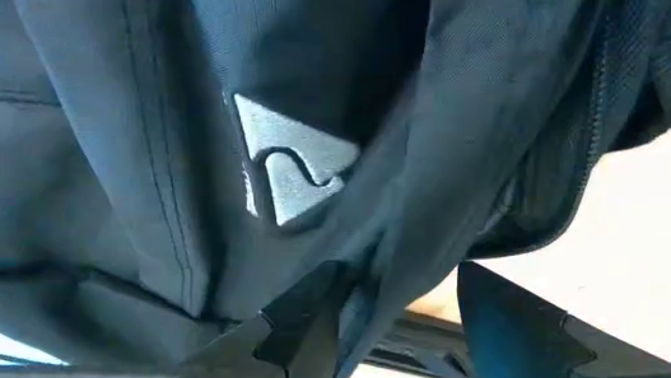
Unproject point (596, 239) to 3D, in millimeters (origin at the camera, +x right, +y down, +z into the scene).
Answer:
(145, 28, 216)

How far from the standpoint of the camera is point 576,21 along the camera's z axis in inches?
2.94

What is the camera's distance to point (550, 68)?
0.257 ft

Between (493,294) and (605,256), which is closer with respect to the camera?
(493,294)

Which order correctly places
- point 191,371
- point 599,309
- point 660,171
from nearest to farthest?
point 191,371
point 660,171
point 599,309

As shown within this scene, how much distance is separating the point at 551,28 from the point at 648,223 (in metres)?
0.178

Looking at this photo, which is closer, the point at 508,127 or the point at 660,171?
the point at 508,127

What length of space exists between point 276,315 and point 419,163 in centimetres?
4.3

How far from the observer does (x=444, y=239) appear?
9.8cm

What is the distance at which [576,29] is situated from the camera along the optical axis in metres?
0.076

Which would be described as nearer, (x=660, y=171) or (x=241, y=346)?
(x=241, y=346)

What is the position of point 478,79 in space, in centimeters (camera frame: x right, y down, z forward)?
(2.8, -2.2, 8.0)

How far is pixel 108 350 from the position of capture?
19.4 centimetres

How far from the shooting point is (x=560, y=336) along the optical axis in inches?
2.43

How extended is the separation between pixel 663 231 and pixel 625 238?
18 mm

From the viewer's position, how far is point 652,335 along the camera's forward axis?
11.51 inches

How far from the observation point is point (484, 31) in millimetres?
78

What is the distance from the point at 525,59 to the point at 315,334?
0.210 feet

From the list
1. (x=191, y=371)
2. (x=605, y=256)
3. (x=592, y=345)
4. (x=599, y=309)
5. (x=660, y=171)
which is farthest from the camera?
(x=599, y=309)

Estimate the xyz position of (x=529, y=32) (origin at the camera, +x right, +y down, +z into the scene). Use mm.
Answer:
(36, -29, 76)

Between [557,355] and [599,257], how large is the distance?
211 millimetres

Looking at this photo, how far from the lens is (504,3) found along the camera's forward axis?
0.247ft

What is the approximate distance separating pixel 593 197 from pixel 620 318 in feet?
0.504
